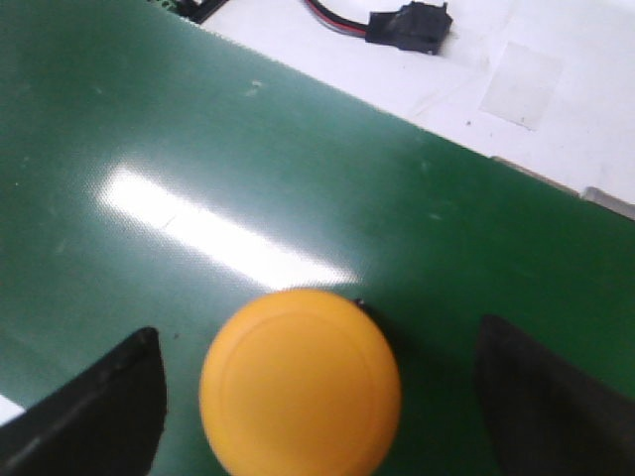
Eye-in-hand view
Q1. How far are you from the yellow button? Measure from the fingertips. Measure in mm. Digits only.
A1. 8

